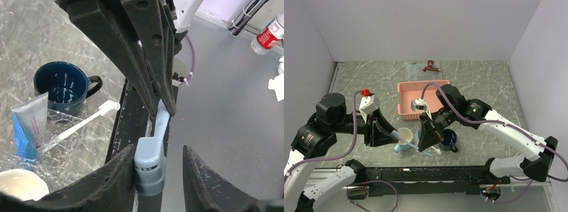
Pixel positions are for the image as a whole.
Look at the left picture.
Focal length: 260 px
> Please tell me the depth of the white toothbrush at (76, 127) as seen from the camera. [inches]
~16.4 inches
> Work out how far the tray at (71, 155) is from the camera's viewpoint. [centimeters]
~48.3 centimeters
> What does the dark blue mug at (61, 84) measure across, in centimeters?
~9.3 centimeters
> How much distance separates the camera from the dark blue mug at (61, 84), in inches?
~19.7 inches
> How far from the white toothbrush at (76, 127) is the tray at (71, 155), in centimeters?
~9.2 centimeters
